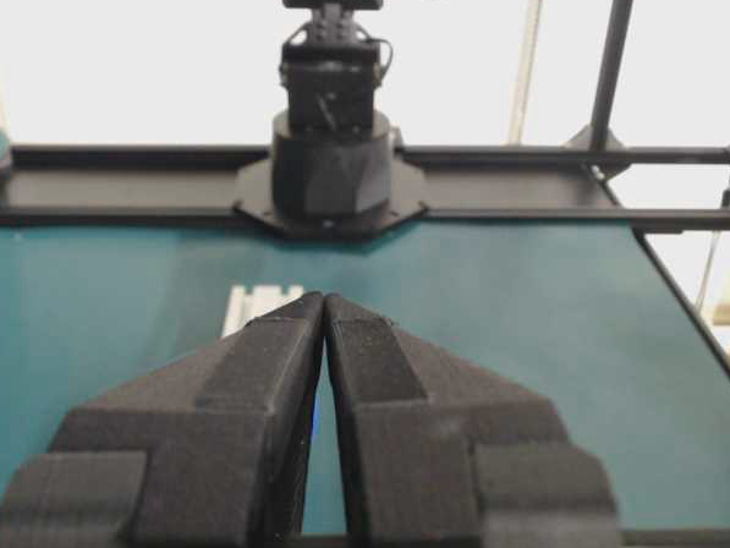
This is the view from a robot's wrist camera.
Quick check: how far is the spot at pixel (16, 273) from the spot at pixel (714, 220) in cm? The 3D distance between the spot at pixel (16, 273) and the spot at pixel (714, 220) comes to 71.0 centimeters.
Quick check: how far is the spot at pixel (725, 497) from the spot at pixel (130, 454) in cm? The 3D distance between the spot at pixel (725, 497) and the spot at pixel (130, 454) comes to 50.9 centimeters.
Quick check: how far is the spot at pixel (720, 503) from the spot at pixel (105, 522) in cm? The 3D distance between the spot at pixel (720, 503) and the spot at pixel (105, 522) comes to 51.1 centimeters.
